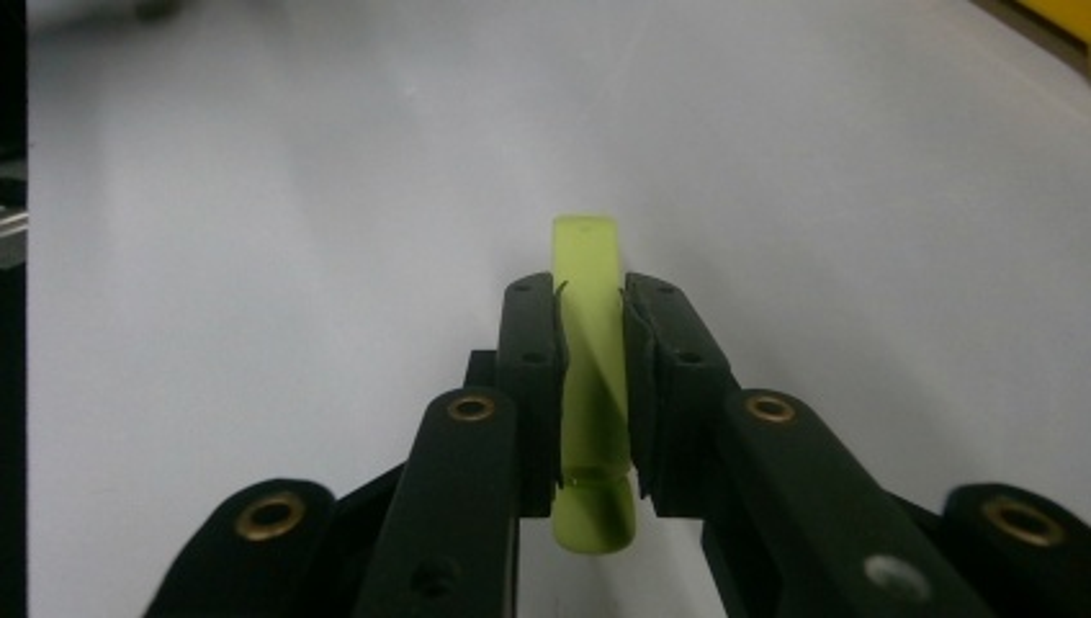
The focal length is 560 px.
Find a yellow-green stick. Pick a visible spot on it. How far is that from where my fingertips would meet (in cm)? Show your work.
Where the fingertips would meet: pixel (588, 341), depth: about 11.2 cm
Yellow-green stick: pixel (590, 374), depth: about 9.5 cm
Forward = object depth - fingertip depth = 9.5 - 11.2 = -1.7 cm
Right of the fingertips: about -0.1 cm
Down from the fingertips: about 0.5 cm
Distance = sqrt(forward^2 + right^2 + down^2) = sqrt((-1.7)^2 + (-0.1)^2 + 0.5^2) = 1.8 cm
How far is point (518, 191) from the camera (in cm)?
15.0
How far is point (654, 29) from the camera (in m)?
0.18
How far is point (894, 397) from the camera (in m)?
0.12
